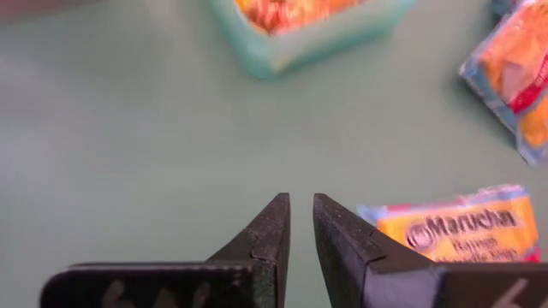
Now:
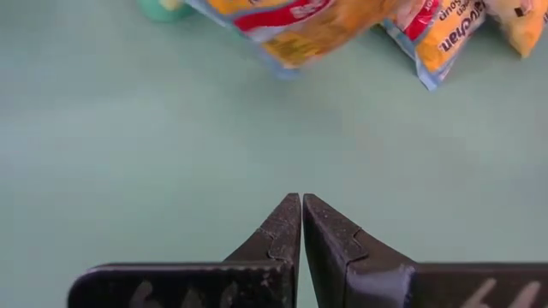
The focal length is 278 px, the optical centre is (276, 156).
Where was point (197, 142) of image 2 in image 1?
[295, 211]
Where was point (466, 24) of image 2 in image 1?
out of view
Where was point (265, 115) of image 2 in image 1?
[363, 184]
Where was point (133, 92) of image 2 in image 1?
[230, 152]
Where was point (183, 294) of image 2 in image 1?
on the gripper
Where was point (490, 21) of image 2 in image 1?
out of view
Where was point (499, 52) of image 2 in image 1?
out of view
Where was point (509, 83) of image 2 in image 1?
out of view
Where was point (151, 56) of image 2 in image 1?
[248, 114]
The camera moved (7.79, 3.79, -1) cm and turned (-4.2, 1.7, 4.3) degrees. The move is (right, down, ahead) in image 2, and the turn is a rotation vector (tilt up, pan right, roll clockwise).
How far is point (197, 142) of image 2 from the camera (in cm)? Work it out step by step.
Match in image 1: (295, 211)
Lens distortion: small
Without the rotation = (295, 211) rotated by (4.2, -1.7, -4.3) degrees = (290, 189)
Parallax in x = 290 - 197 = 93 px
Pixels from centre = 290 - 276 = 14 px
Depth = (focal length * move right - pixels from centre * move ahead) / parallax = (278 * 7.79 - 14 * (-1)) / 93 = (2165.62 - (-14)) / 93 = 2179.62 / 93 = 23.4 cm
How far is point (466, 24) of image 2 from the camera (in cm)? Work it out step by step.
Match in image 1: out of view, so can't triangulate
Depth by eye: about 26.2 cm
